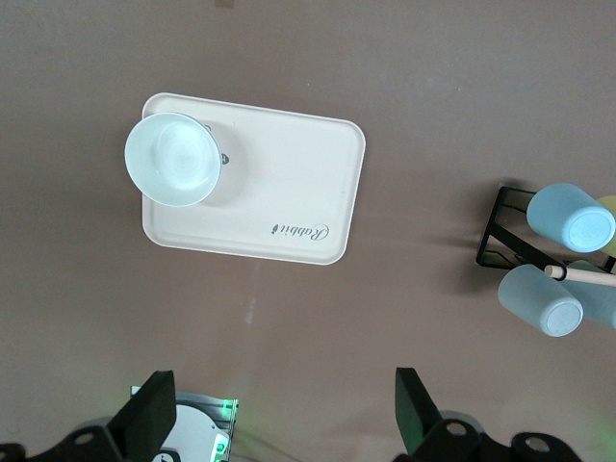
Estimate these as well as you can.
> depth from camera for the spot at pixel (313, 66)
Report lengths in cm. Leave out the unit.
49.6
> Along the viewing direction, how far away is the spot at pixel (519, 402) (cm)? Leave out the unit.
72.1
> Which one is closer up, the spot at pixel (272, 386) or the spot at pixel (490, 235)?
spot at pixel (490, 235)
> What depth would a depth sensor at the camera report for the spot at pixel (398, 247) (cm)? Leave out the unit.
59.5
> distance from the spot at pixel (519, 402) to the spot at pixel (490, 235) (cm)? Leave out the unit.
37.3
